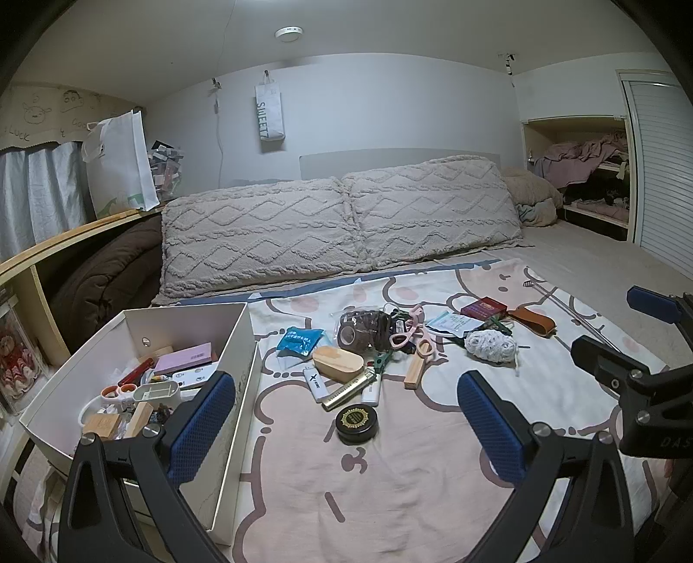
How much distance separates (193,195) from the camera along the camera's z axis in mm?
775

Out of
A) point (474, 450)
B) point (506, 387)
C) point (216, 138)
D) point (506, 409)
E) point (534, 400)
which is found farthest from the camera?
point (216, 138)

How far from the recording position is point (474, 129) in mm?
1153

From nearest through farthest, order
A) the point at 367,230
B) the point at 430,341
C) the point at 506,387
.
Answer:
the point at 506,387 → the point at 430,341 → the point at 367,230

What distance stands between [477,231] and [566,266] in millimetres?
342

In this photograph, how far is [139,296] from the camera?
603 mm

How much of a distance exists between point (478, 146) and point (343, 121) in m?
0.779

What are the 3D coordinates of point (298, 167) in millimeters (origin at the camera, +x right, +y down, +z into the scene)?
(-221, -631, 1172)

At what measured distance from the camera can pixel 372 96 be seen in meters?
1.045

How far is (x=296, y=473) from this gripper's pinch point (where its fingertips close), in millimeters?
186

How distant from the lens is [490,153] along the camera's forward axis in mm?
1218

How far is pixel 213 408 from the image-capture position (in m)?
0.085

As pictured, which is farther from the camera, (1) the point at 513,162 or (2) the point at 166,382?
(1) the point at 513,162

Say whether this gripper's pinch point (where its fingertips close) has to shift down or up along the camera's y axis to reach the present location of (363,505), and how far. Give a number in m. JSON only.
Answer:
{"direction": "down", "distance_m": 0.158}

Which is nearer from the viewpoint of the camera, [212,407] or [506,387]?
[212,407]

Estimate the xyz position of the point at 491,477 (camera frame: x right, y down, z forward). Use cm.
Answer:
(14.5, 17.7, 18.7)

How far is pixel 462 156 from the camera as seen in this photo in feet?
2.973

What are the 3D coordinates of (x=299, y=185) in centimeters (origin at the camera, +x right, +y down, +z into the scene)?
(-14.9, -38.0, 84.1)

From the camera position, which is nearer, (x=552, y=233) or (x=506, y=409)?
(x=506, y=409)

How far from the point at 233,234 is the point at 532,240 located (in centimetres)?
110.7

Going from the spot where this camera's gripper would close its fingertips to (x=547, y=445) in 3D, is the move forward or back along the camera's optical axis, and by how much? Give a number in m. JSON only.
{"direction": "back", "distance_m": 0.079}

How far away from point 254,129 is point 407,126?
762 millimetres

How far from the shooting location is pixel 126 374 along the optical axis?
0.996 ft

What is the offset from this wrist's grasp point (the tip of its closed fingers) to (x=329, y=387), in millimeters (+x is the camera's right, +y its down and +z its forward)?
(-20, 92, 227)

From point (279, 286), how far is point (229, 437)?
538 millimetres

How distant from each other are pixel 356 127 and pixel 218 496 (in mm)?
1393

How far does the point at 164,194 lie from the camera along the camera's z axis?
78.7 centimetres
